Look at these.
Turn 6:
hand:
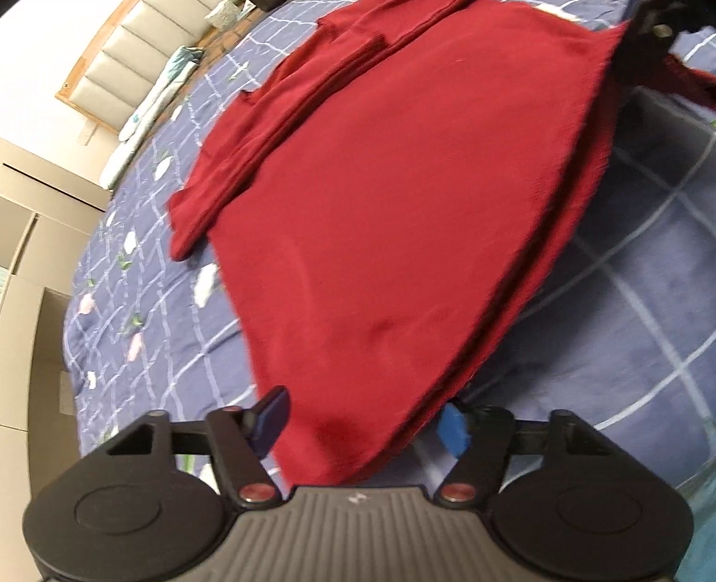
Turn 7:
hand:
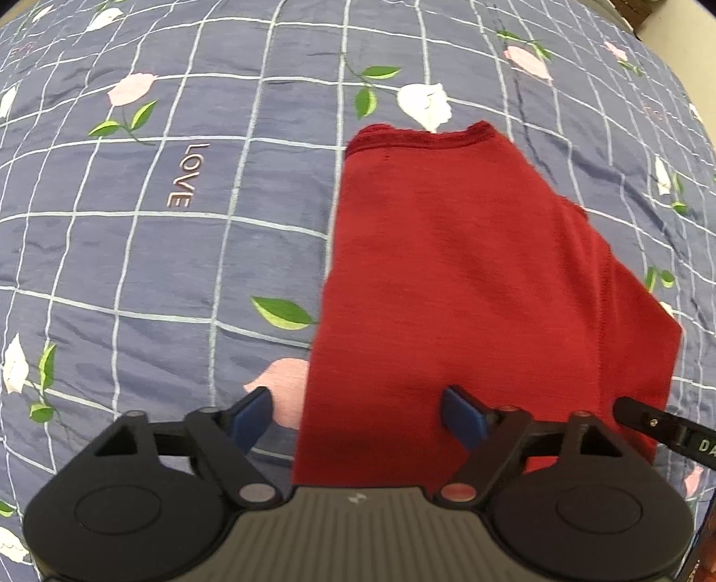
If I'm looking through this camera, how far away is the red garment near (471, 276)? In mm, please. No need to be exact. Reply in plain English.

About 167 mm from the camera.

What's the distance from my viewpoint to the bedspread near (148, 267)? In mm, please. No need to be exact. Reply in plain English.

I'd say 194 mm.

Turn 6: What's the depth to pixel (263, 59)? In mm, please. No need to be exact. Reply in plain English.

About 489 mm from the camera.

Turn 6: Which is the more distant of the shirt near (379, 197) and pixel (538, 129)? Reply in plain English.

the shirt near (379, 197)

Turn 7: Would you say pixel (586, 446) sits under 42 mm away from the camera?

no

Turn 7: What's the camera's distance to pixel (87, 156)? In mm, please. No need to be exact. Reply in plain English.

About 209 mm from the camera.

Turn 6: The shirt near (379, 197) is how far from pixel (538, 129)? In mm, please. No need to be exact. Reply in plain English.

They're about 118 mm apart.

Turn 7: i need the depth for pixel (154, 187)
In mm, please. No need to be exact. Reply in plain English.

Looks like 208 mm.

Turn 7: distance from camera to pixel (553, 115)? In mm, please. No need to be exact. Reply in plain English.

It's 255 mm away.

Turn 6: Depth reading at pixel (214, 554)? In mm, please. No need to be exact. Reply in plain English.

Roughly 40 mm.

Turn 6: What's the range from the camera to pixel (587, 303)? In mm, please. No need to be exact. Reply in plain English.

It's about 142 mm away.

